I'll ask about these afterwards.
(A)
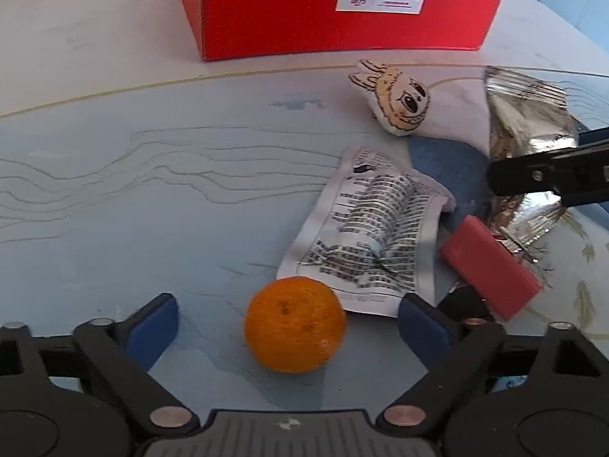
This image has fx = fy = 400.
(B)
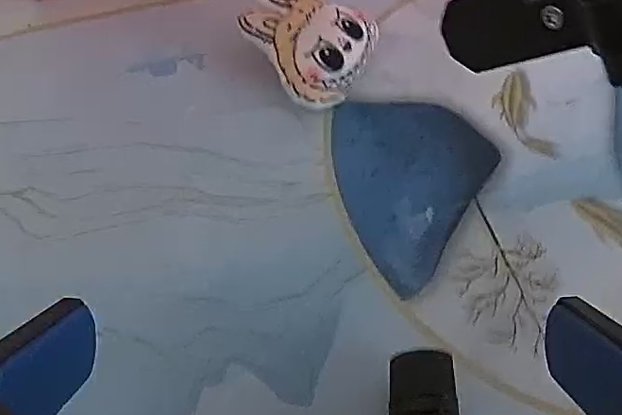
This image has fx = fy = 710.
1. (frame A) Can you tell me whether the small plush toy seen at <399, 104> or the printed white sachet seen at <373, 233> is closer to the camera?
Should be the printed white sachet.
